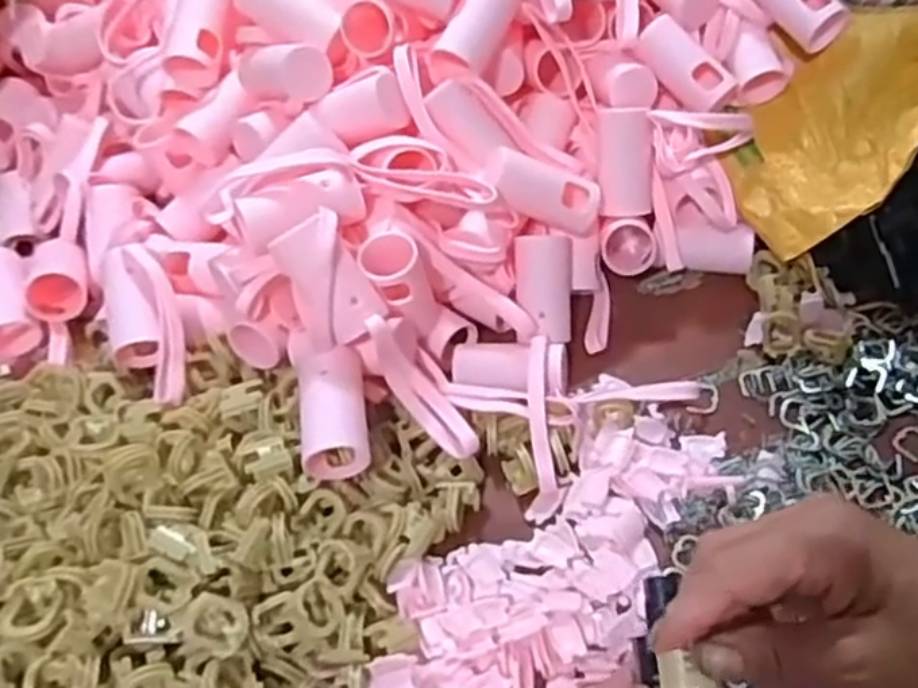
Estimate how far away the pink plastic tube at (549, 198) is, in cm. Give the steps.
Edge pixels: (485, 166), (598, 215)
Real size: about 6.9 cm
Apparent size = sqrt((598 - 485)^2 + (215 - 166)^2) = 123 px
Focal length: about 880 px
Distance = focal length * real size / apparent size = 880 * 6.9 / 123 = 49.4 cm
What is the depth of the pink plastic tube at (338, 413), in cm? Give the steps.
Edge pixels: (325, 349), (338, 481)
Real size: about 6.6 cm
Apparent size = sqrt((338 - 325)^2 + (481 - 349)^2) = 133 px
Distance = focal length * real size / apparent size = 880 * 6.6 / 133 = 43.7 cm
